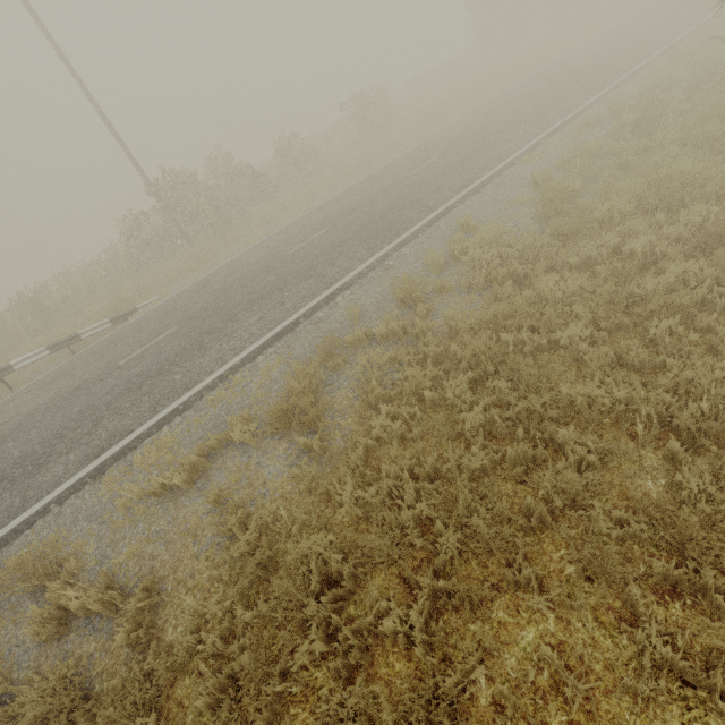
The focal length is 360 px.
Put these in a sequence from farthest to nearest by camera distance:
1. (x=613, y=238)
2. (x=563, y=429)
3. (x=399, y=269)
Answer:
(x=399, y=269) > (x=613, y=238) > (x=563, y=429)

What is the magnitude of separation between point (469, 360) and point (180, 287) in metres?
13.0

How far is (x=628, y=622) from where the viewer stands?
3.02m

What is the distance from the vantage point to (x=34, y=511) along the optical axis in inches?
255

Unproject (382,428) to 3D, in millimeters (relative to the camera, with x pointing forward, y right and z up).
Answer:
(5105, 279, -933)

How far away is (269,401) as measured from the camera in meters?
6.71

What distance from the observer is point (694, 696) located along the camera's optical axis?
2.62 metres

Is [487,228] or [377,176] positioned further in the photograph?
[377,176]

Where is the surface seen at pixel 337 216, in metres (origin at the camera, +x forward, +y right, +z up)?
(13.03, -0.92, 5.23)

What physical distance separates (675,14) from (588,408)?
27350 mm

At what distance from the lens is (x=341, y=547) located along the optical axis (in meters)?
4.21

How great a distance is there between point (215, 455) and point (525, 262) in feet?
21.0

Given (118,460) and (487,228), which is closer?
(118,460)

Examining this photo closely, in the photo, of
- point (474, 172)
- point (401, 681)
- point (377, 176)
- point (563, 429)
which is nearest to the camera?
point (401, 681)

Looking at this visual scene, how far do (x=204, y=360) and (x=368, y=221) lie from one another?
6.65 meters

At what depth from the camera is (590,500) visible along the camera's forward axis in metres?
3.43

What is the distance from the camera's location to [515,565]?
3.41m

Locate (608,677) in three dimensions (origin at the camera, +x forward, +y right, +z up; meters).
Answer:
(2.82, 1.92, -2.46)

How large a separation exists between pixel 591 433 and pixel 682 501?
1.02 meters

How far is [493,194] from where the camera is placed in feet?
33.8

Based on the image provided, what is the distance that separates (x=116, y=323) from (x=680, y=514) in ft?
51.6

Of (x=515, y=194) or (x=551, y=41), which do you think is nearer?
(x=515, y=194)

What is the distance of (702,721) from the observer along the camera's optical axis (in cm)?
252
